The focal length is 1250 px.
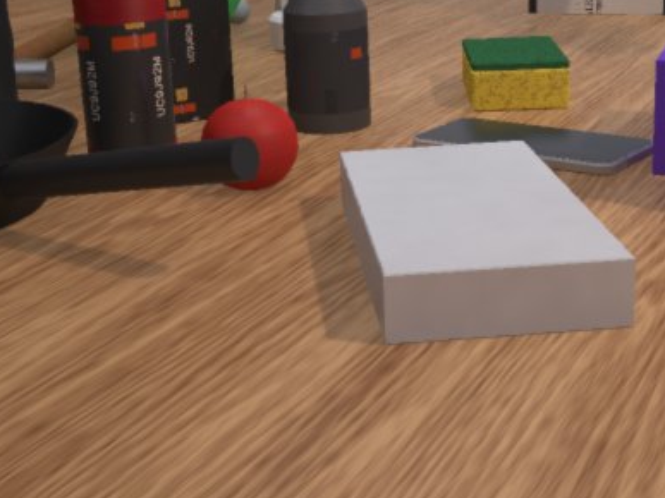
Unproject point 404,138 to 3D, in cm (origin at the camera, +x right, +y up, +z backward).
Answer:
(5.2, 7.9, -89.0)

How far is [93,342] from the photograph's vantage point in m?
0.560

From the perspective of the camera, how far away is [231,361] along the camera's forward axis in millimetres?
535

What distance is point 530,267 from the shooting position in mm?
537

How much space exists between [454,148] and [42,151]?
23.9 centimetres

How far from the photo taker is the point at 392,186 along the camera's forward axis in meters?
0.659

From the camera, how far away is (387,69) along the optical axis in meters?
1.135

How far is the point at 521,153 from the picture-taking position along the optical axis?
0.710 m

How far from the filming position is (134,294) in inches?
24.24

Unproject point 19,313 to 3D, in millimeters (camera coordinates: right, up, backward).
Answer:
(-150, -31, -598)

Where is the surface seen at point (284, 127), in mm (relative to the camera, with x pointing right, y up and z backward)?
(-29, 74, -759)

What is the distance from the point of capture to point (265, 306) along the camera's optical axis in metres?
0.593

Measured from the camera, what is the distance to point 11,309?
603 millimetres
